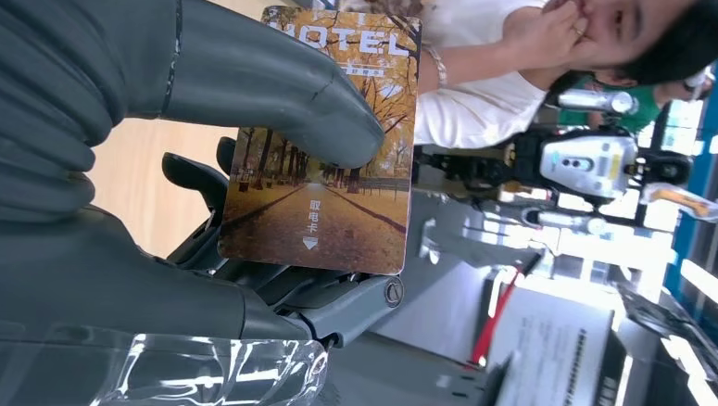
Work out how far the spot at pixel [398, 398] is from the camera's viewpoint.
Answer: Approx. 1.244 m
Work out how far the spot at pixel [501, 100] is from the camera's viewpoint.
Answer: Approx. 0.753 m
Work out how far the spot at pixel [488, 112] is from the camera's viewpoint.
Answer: Approx. 0.753 m
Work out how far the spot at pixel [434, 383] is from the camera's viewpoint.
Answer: Approx. 1.222 m
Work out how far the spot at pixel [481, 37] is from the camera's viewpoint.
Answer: Approx. 0.773 m
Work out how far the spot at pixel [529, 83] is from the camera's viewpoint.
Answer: Approx. 0.738 m
